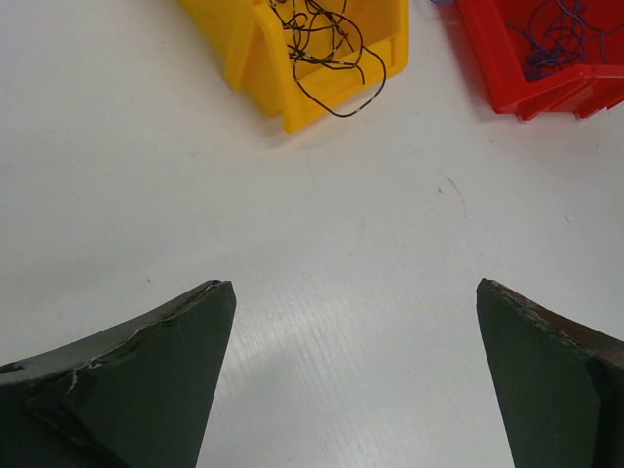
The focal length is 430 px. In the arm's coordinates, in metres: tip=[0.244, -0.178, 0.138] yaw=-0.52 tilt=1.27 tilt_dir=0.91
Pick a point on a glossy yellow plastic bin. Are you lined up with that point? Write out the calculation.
Glossy yellow plastic bin: pixel (241, 26)
Where the gripper would land, going straight down: (275, 333)
Offset right in the picture: about -0.046 m
Offset up in the picture: about 0.157 m
Picture right, in the arm's axes = (cos(yaw), sin(yaw)) = (cos(-0.52), sin(-0.52)) = (0.868, -0.497)
Picture up, in the arm's axes = (-sin(yaw), cos(yaw)) = (0.497, 0.868)
Move = offset right * picture right + offset up * picture up = -0.046 * (0.868, -0.497) + 0.157 * (0.497, 0.868) = (0.038, 0.159) m
Goal = tip + move = (0.244, -0.178) + (0.038, 0.159) = (0.282, -0.019) m
Distance to move = sqrt(0.038^2 + 0.159^2) = 0.163 m
Lined up (within 0.02 m)? 0.163 >= 0.02, so no
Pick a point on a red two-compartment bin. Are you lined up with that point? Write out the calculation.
Red two-compartment bin: pixel (588, 87)
Where the gripper would land, going straight down: (275, 333)
Offset right in the picture: about 0.234 m
Offset up in the picture: about 0.210 m
Picture right, in the arm's axes = (cos(yaw), sin(yaw)) = (cos(-0.52), sin(-0.52)) = (0.868, -0.497)
Picture up, in the arm's axes = (-sin(yaw), cos(yaw)) = (0.497, 0.868)
Move = offset right * picture right + offset up * picture up = 0.234 * (0.868, -0.497) + 0.210 * (0.497, 0.868) = (0.307, 0.066) m
Goal = tip + move = (0.244, -0.178) + (0.307, 0.066) = (0.551, -0.112) m
Distance to move = sqrt(0.307^2 + 0.066^2) = 0.314 m
Lined up (within 0.02 m)? 0.314 >= 0.02, so no
